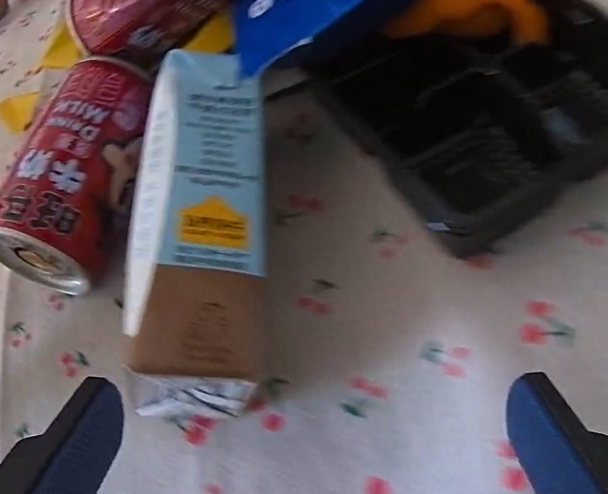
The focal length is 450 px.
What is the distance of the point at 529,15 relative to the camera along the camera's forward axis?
0.529 ft

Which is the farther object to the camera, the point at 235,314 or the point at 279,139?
the point at 279,139

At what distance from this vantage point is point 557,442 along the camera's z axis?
0.269ft

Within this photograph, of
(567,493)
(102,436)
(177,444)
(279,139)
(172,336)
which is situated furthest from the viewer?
(279,139)

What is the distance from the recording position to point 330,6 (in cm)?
14.7

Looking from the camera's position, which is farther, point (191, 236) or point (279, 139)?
point (279, 139)

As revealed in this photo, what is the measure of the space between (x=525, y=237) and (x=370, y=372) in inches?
2.74

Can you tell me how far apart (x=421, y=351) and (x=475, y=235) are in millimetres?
43

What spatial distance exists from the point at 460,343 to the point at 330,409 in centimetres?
4.7

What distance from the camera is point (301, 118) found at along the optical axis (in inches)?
8.45

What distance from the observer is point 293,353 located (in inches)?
6.64

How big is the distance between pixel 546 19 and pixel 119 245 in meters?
0.201

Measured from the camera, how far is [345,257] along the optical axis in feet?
0.595

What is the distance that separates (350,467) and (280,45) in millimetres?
137

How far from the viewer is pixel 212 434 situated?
0.161 meters

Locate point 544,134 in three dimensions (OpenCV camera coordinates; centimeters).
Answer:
(7.8, -3.6, 14.5)

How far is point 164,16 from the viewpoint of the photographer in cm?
17.8

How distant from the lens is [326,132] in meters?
0.208

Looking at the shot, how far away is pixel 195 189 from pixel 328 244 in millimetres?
63

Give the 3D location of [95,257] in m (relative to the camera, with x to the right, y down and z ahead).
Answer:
(-0.081, 0.004, 0.181)

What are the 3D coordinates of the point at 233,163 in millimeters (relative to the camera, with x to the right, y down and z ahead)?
(-21, -24, 146)

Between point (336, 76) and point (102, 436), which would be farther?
point (336, 76)

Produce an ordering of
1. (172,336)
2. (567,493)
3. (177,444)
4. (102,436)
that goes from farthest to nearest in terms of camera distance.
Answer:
(177,444) > (172,336) > (102,436) > (567,493)
